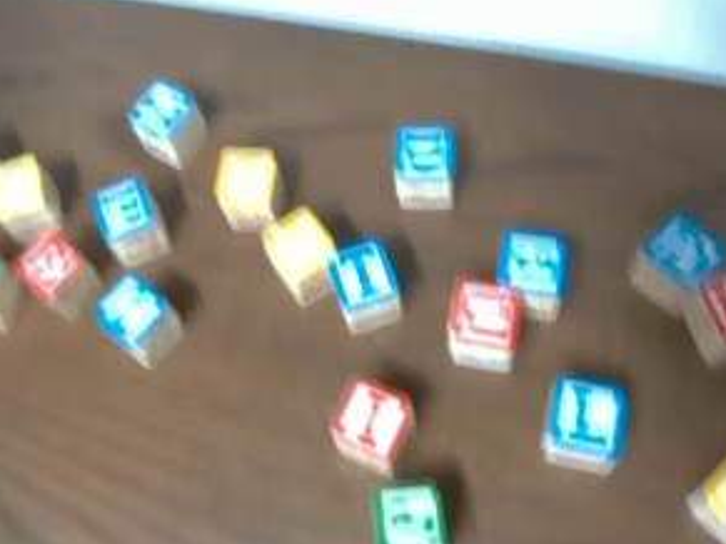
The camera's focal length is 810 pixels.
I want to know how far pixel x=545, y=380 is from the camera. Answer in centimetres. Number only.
40.9
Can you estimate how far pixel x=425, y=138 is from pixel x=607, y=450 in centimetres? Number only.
18.3
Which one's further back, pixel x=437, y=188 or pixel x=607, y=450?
pixel x=437, y=188
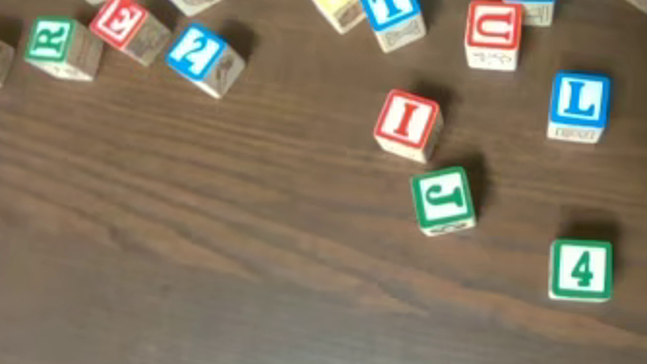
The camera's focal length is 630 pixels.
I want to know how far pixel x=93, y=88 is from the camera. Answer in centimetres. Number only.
45.0
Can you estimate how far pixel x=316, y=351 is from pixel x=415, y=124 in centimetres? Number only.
14.2
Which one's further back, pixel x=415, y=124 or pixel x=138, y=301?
pixel x=138, y=301
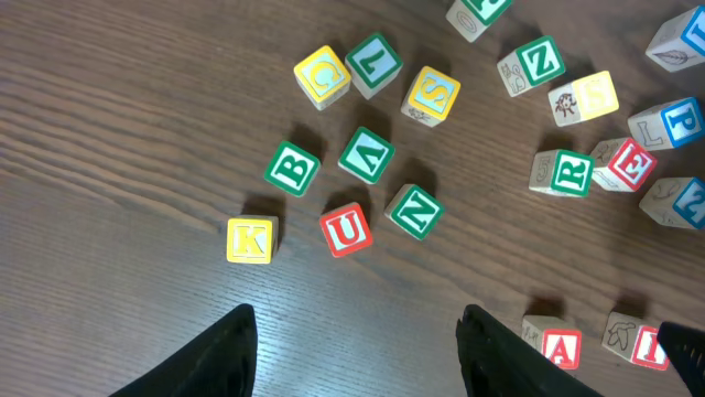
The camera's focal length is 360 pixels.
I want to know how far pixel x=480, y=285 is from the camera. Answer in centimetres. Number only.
28.8
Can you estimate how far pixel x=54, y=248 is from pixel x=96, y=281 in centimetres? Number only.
3.9
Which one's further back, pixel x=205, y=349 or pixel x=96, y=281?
pixel x=96, y=281
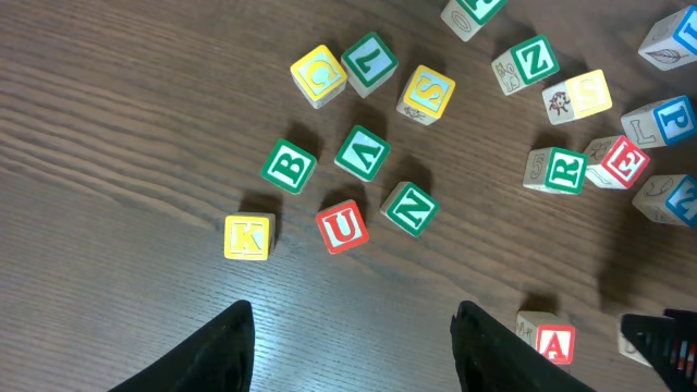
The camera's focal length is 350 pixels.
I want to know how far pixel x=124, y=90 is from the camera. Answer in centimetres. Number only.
26.6
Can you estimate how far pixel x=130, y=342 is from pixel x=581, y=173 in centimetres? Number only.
36.5
